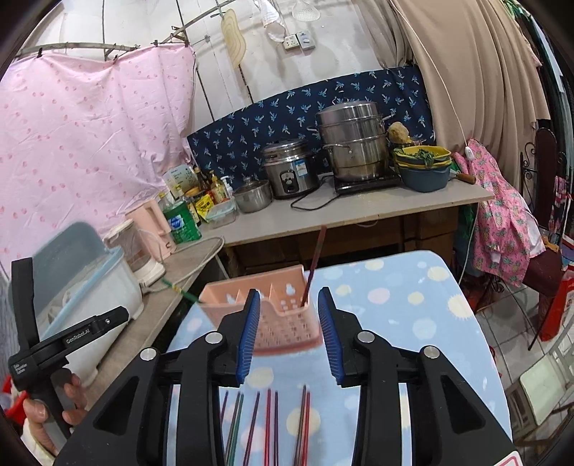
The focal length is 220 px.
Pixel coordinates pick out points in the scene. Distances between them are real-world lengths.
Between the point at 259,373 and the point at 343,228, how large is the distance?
605 millimetres

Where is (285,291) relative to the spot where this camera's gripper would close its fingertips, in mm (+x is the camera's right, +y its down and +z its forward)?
(-7, 52, 256)

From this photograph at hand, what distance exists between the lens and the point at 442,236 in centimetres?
78.0

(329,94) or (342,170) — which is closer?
(342,170)

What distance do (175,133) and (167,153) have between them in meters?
0.128

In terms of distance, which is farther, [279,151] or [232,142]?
[232,142]

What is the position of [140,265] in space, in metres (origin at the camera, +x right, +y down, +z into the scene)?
(-0.528, 0.087, 0.666)

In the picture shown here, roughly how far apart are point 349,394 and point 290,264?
0.720 meters

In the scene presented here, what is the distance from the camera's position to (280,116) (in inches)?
42.39

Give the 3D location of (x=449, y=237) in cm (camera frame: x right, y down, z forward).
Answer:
(69.6, -1.6, 78.1)

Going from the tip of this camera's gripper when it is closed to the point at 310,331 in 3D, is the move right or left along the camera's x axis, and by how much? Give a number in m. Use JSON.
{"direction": "right", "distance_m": 0.037}

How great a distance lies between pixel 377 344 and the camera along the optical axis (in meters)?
0.071

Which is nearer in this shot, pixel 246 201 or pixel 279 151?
pixel 279 151

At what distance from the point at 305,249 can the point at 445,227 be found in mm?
601

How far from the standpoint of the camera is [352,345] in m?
0.076

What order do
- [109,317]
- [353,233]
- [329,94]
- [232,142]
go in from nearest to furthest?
[109,317] < [353,233] < [329,94] < [232,142]

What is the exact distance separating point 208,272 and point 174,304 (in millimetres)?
283

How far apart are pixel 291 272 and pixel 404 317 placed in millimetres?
229

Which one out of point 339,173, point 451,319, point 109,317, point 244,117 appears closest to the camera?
point 109,317

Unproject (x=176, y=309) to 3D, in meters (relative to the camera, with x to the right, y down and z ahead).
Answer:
(-0.336, 0.206, 0.588)

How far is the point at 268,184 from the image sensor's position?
3.373 feet

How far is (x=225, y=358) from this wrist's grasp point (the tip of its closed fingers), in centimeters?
6.4

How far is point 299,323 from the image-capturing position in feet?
1.131

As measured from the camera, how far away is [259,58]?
3.247 feet

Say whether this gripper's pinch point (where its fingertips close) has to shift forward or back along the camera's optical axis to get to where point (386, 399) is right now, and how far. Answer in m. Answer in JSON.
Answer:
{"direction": "back", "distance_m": 0.082}

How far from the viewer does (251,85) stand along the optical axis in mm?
1088

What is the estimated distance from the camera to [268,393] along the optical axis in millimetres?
309
